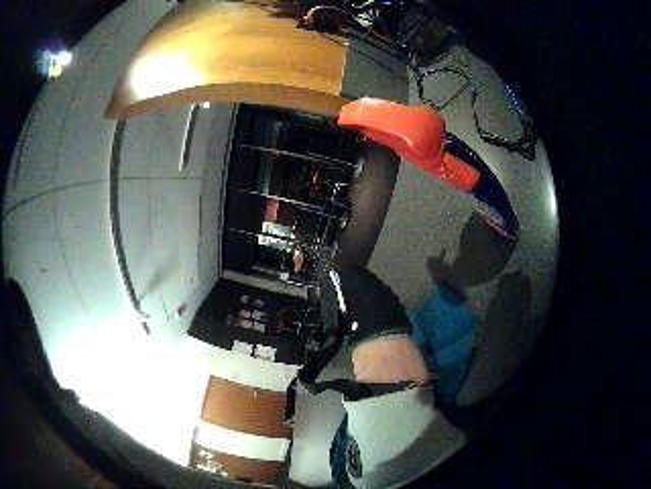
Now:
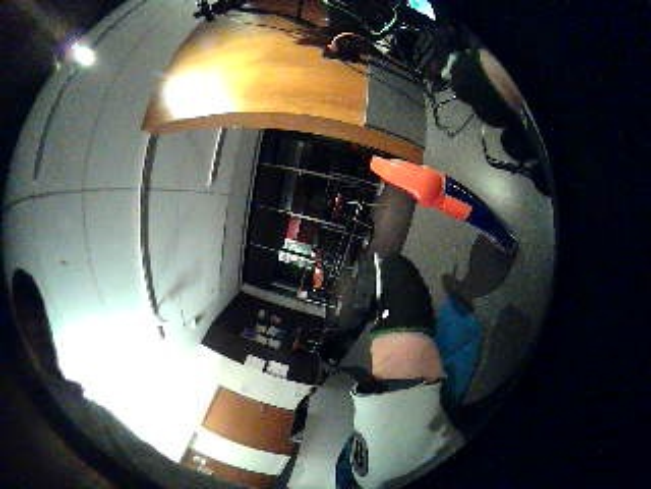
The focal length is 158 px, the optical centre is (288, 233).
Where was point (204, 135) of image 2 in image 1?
[174, 117]
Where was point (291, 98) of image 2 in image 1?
[263, 69]
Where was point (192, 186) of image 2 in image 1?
[163, 172]
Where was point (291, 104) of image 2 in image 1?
[263, 75]
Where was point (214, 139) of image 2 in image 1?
[185, 121]
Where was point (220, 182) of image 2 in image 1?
[193, 166]
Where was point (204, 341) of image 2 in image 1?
[189, 331]
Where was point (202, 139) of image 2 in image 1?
[172, 122]
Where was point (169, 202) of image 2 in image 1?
[140, 192]
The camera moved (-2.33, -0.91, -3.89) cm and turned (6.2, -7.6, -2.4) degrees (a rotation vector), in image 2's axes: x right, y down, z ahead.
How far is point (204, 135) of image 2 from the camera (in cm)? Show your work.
Match in image 1: (174, 117)
Lens distortion: too large to triangulate
Estimated depth: about 186.5 cm
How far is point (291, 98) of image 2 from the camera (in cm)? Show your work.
Match in image 1: (263, 69)
Lens distortion: too large to triangulate
Estimated depth: about 40.8 cm
